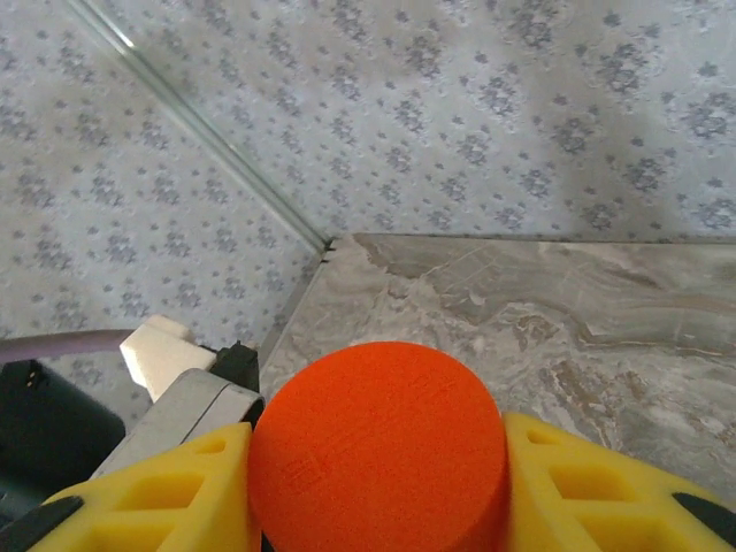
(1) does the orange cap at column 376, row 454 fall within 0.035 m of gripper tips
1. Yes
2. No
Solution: 1. Yes
